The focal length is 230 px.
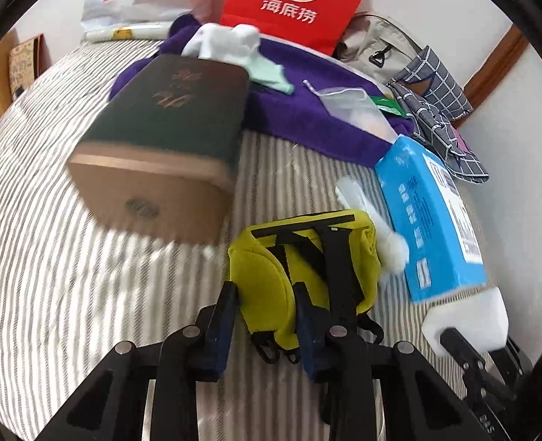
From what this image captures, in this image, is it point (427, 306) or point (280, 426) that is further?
point (427, 306)

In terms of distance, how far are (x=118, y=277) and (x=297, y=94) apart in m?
0.270

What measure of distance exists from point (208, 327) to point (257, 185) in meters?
0.114

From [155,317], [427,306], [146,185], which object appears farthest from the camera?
[427,306]

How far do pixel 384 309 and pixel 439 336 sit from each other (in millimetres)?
64

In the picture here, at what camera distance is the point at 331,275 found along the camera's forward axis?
124 mm

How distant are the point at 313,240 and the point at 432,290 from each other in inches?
4.42

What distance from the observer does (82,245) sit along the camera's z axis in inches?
4.09

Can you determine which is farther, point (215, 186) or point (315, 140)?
point (315, 140)

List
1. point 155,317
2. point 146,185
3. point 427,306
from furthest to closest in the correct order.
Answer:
point 427,306
point 155,317
point 146,185

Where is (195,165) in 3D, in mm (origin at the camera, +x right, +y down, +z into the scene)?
(-28, -21, 81)

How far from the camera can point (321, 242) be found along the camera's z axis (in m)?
0.135

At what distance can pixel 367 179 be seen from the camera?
0.223 meters

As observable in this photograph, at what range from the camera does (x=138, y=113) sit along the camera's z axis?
0.085m

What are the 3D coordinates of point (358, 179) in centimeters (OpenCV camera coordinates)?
(8.9, -4.2, 21.7)

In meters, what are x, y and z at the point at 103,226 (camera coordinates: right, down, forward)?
(-0.100, 0.003, 0.110)

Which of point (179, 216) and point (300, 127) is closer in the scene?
point (179, 216)

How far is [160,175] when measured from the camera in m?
0.078

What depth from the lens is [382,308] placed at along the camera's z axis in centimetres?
15.5

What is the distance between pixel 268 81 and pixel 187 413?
0.280 m

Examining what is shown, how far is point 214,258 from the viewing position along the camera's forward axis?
13.1 cm

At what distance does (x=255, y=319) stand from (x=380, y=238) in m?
0.120

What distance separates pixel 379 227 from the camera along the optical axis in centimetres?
17.2
